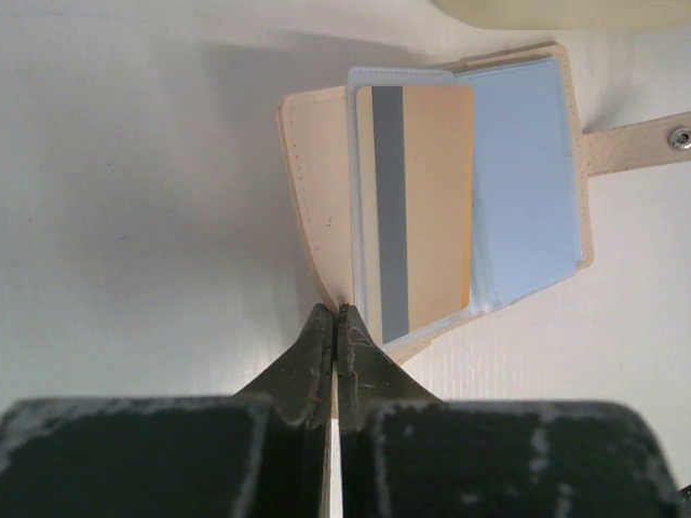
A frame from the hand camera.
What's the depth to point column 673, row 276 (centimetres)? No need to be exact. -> Close to 27 centimetres.
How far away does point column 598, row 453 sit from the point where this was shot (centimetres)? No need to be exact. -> Roughly 3 centimetres from the viewpoint.
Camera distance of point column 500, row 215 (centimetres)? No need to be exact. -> 19 centimetres or so.
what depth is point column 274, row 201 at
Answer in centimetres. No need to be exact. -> Point column 274, row 201 sits about 16 centimetres away.
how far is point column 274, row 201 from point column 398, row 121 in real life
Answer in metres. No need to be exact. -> It comes to 0.05 metres.
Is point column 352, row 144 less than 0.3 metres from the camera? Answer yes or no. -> Yes.
